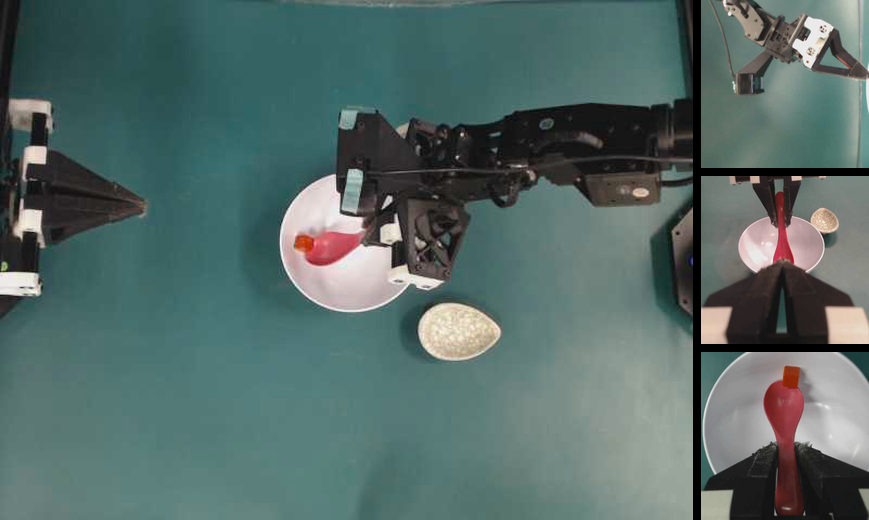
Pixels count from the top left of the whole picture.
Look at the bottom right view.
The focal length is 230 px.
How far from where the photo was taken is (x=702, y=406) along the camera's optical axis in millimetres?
276

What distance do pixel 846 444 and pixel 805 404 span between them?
6.3cm

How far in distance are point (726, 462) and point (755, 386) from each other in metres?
0.083

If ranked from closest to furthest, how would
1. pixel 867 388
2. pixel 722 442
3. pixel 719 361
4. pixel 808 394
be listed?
pixel 867 388 → pixel 722 442 → pixel 808 394 → pixel 719 361

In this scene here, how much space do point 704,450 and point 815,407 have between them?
14.3 centimetres

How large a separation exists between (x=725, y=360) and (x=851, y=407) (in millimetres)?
159

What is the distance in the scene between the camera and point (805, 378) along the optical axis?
0.770ft

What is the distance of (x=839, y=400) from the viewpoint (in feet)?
0.746

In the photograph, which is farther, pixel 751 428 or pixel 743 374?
pixel 751 428

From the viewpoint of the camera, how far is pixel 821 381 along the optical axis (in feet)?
0.754

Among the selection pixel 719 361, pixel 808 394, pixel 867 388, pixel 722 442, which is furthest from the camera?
pixel 719 361

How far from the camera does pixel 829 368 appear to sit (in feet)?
0.698

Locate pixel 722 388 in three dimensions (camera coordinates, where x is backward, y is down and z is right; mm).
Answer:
(-209, -44, -58)

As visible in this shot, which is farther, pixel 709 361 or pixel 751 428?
pixel 709 361

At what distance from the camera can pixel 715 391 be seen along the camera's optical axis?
0.673ft

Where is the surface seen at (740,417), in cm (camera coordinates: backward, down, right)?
(-23.9, -1.9, -4.6)

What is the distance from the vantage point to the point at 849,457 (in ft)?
0.699

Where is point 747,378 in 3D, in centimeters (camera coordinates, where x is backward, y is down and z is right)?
(-22.2, -5.6, -3.6)

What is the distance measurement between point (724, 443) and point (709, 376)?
0.100 m

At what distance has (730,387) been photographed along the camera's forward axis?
21.6cm

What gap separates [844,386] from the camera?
8.47 inches

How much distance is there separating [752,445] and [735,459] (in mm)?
27

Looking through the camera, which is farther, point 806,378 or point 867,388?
point 806,378
